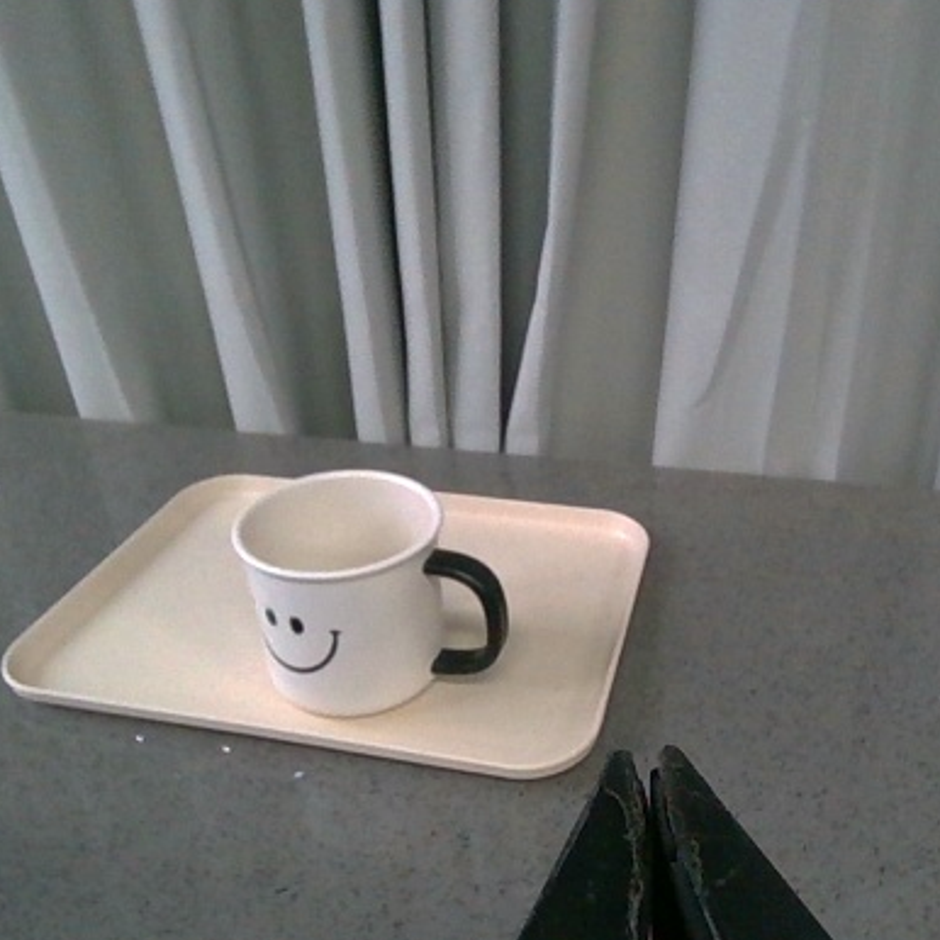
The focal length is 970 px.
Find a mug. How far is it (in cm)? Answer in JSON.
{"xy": [376, 646], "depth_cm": 43.7}
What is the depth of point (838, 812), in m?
0.412
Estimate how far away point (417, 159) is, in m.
0.592
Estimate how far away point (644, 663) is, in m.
0.499
